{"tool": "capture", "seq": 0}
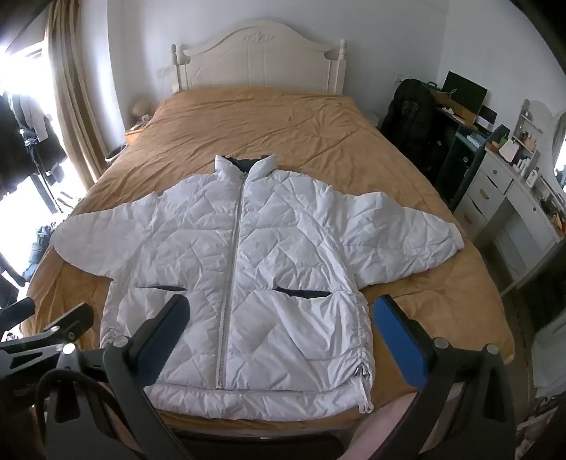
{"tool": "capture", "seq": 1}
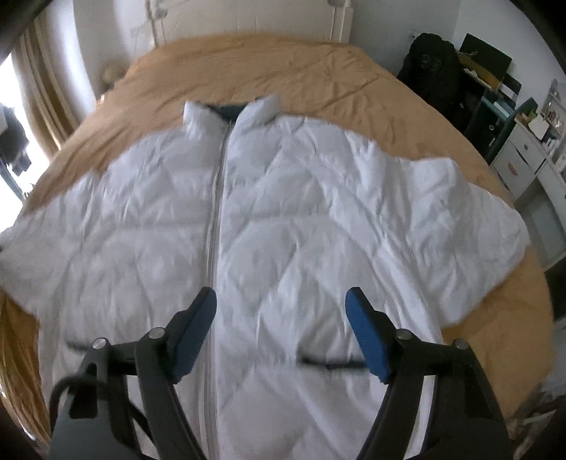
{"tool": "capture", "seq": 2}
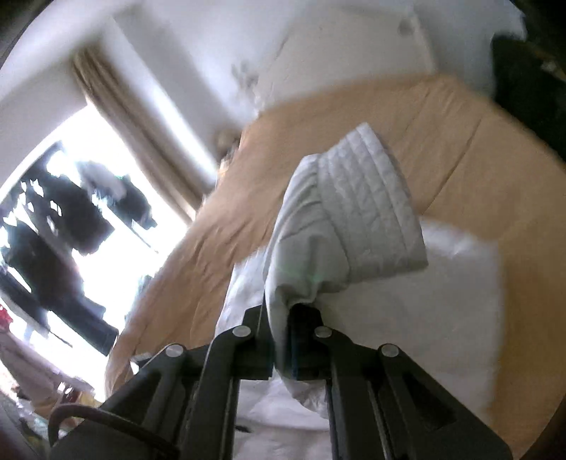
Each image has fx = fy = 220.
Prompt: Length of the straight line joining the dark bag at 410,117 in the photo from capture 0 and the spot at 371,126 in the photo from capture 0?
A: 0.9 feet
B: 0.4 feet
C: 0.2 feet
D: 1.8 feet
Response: D: 1.8 feet

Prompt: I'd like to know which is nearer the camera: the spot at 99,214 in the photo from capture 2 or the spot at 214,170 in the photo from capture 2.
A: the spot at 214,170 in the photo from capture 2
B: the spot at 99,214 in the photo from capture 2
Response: B: the spot at 99,214 in the photo from capture 2

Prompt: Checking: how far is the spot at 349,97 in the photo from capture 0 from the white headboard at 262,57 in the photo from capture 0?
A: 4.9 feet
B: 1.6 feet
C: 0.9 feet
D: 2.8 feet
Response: D: 2.8 feet

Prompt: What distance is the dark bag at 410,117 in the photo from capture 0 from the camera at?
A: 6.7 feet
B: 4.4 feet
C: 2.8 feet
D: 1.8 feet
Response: B: 4.4 feet

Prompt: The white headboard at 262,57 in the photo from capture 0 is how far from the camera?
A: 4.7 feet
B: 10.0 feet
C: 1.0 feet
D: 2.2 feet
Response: A: 4.7 feet

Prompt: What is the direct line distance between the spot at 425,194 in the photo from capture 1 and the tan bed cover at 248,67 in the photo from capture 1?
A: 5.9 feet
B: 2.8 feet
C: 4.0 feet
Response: B: 2.8 feet

